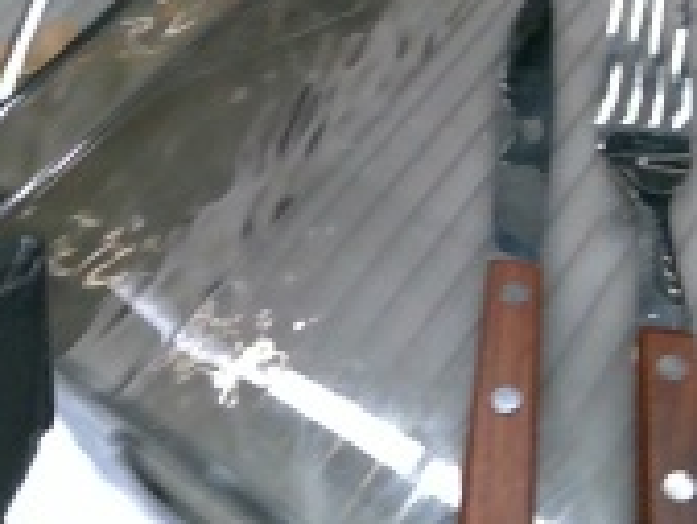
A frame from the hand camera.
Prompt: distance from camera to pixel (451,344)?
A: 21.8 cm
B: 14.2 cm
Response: A: 21.8 cm

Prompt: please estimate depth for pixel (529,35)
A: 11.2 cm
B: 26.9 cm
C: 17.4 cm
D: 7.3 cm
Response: B: 26.9 cm

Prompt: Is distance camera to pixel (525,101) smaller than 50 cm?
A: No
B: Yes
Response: B: Yes

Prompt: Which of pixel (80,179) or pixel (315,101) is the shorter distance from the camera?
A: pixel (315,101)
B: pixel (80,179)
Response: B: pixel (80,179)

